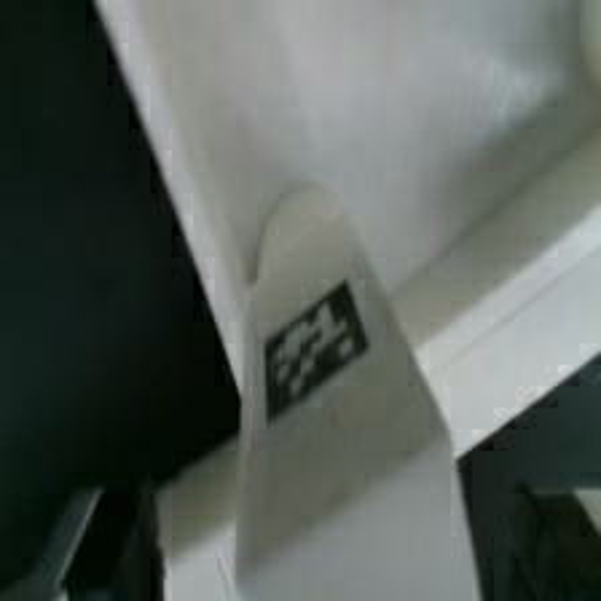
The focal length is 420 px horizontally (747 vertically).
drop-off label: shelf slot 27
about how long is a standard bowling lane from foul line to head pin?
60 feet, about 18.3 m

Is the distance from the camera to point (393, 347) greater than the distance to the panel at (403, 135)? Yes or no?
no

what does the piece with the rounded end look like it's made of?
probably plastic

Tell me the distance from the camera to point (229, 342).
approx. 12.3 cm

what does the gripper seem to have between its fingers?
looks like the white piece with the marker

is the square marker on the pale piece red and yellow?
no, the marker is black and white.

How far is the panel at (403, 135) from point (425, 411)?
approx. 9.1 cm

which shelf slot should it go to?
it should go to shelf slot 27.

